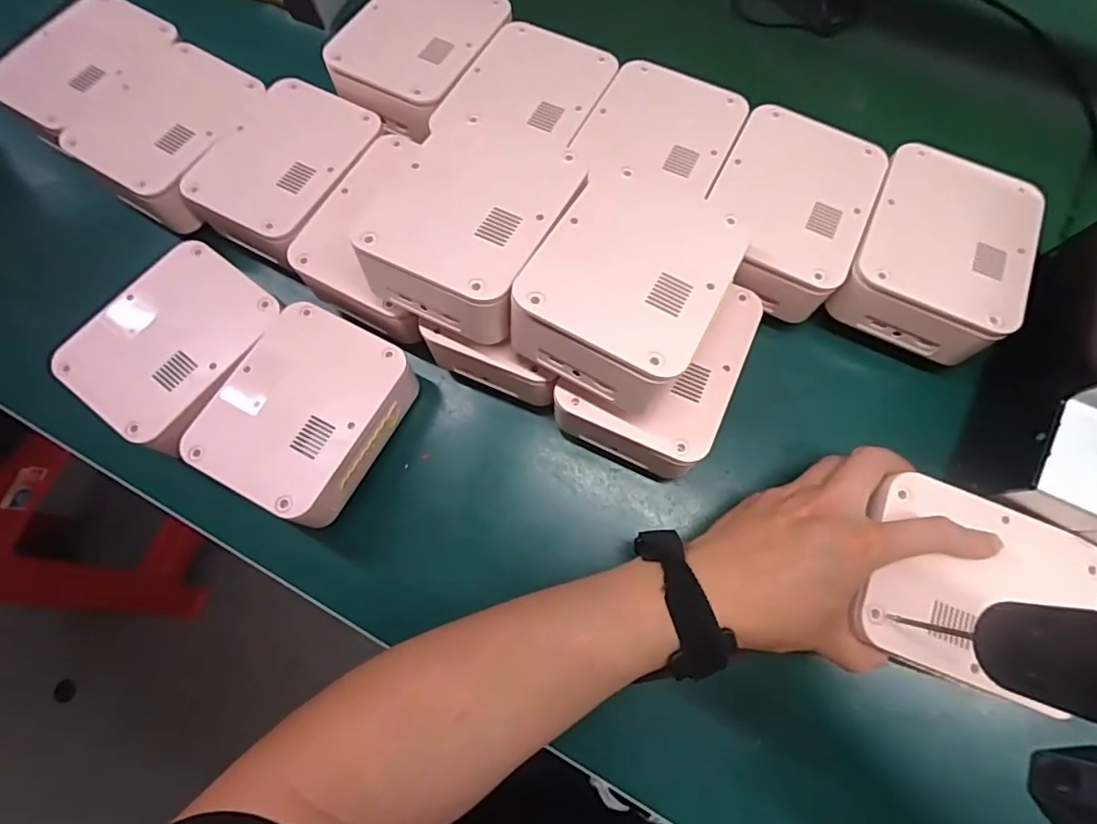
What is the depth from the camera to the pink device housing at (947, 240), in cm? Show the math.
Opposite edges: (987, 167), (910, 352)
Physical size parallel to the image plane ≈ 13.5 cm
Apparent size = √((987 − 910)² + (352 − 167)²) = 200 px
Focal length ≈ 550 px
Depth = focal length × physical size ÷ apparent size = 550 × 13.5 ÷ 200 = 37.1 cm
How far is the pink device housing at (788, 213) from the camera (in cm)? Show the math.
Opposite edges: (840, 130), (767, 313)
Physical size parallel to the image plane ≈ 13.6 cm
Apparent size = √((840 − 767)² + (313 − 130)²) = 197 px
Depth = focal length × physical size ÷ apparent size = 550 × 13.6 ÷ 197 = 38.0 cm
